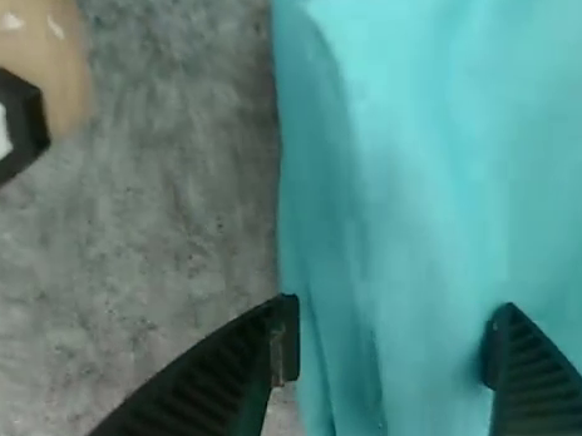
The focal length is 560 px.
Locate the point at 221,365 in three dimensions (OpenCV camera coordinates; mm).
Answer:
(-13, 27, 106)

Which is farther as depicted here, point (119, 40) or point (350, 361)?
point (350, 361)

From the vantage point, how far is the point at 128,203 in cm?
12.2

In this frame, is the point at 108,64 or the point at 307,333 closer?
the point at 108,64

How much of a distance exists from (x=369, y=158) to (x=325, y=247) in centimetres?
2.3

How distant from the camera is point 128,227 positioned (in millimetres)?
124

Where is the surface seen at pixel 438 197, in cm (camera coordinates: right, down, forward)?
(2.9, -0.4, 10.9)

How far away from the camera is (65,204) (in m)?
0.123

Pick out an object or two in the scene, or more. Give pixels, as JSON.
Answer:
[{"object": "tan board", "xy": [39, 20]}]

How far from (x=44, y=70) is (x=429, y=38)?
0.073 metres

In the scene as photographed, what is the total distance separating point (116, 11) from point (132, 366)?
82 mm

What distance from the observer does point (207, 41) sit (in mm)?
105

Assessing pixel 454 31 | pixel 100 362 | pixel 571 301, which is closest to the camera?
pixel 454 31

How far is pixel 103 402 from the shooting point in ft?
0.485

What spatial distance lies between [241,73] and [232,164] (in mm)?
18

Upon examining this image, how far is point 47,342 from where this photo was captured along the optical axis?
0.140 meters

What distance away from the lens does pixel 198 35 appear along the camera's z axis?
0.344 ft

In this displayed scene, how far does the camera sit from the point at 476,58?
0.331 ft
